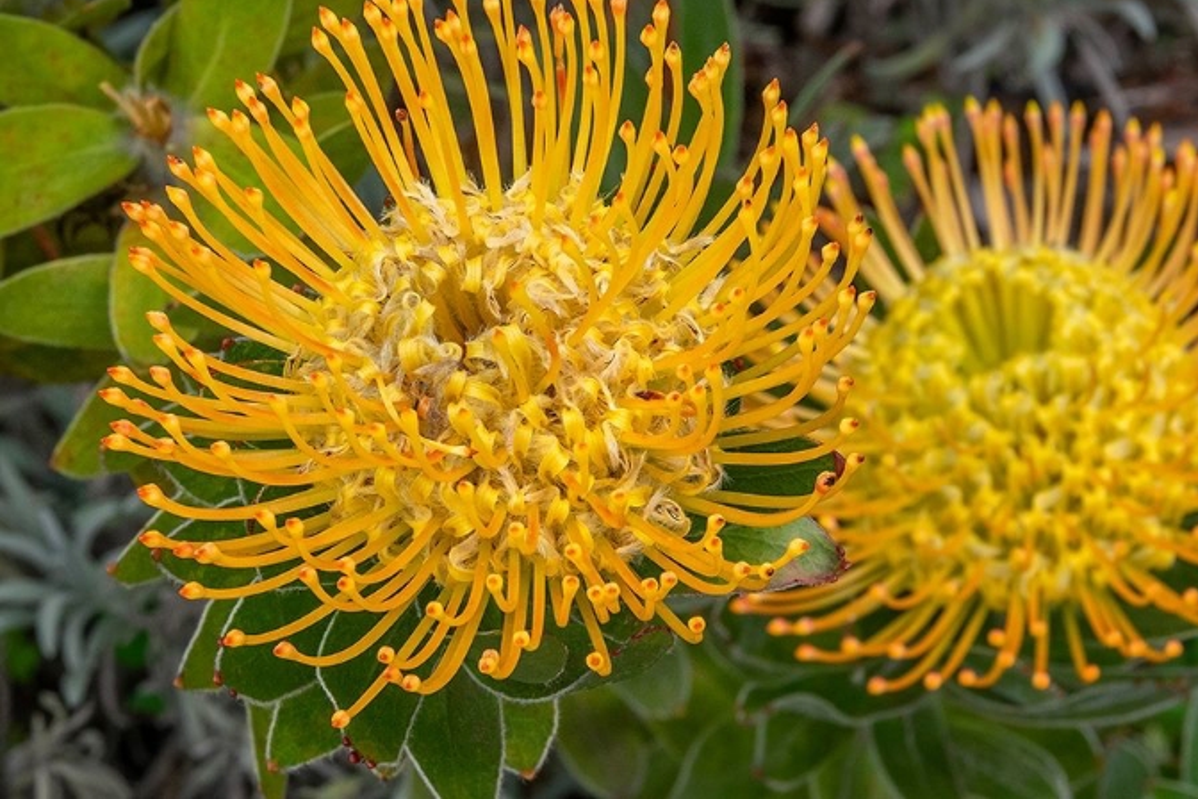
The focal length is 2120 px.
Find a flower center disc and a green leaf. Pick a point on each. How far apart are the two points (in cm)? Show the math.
Flower center disc: pixel (507, 373), depth ≈ 25.6 cm
Green leaf: pixel (708, 36), depth ≈ 34.1 cm
Offset across the image ≈ 5.9 cm
Depth offset = 34.1 - 25.6 = 8.5 cm
Distance = √(offset across the image² + depth offset²) = √(5.9² + 8.5²) = 10.3 cm
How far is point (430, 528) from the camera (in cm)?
25.4
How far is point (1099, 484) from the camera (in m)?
0.320
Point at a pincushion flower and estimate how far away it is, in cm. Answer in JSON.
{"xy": [489, 343], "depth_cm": 25.8}
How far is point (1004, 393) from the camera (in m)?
0.327
